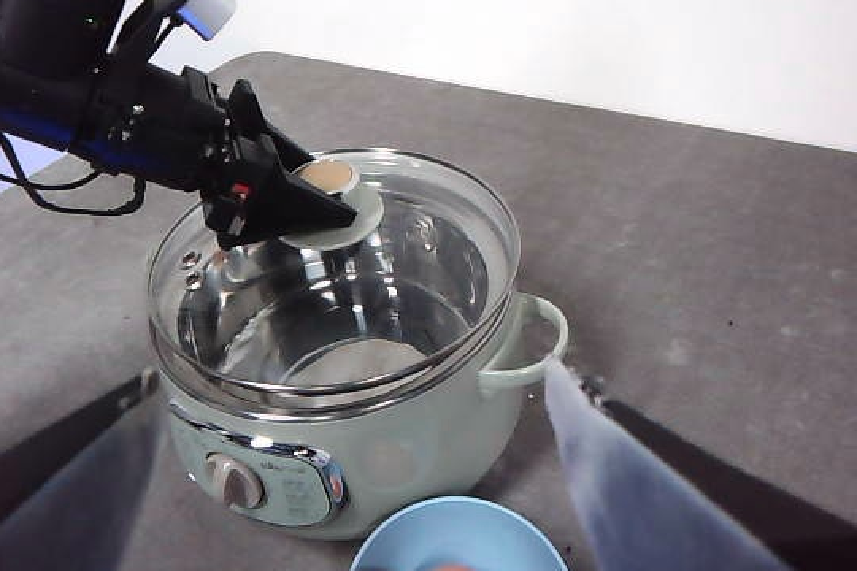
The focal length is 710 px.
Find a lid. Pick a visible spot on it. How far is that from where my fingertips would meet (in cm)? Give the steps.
Where the fingertips would meet: at (361, 389), depth ~ 13.4 cm
Lid: at (270, 329), depth ~ 55.7 cm
Forward = object depth - fingertip depth = 55.7 - 13.4 = 42.3 cm
Right of the fingertips ~ -7.1 cm
Down from the fingertips ~ 3.4 cm
Straight-line distance = sqrt(forward**2 + right**2 + down**2) = sqrt(42.3**2 + (-7.1)**2 + 3.4**2) = 43.0 cm
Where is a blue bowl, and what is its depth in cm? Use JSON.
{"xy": [470, 532], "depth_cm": 41.6}
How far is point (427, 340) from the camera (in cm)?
55.6
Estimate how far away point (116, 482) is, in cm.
10.7
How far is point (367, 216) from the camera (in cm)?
47.1
